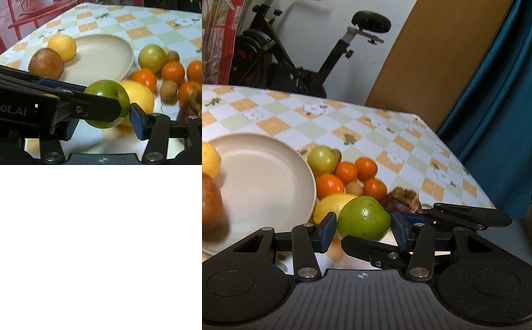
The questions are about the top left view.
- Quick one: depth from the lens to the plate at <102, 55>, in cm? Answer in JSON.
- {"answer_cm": 34.2}
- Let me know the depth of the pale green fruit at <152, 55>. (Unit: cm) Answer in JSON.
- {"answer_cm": 25.7}
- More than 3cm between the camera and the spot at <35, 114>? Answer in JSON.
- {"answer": true}
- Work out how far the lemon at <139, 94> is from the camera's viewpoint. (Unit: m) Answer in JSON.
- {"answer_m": 0.191}
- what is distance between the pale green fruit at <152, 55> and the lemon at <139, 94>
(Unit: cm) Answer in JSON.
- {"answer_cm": 9.3}
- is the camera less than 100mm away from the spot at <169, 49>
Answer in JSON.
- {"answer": false}
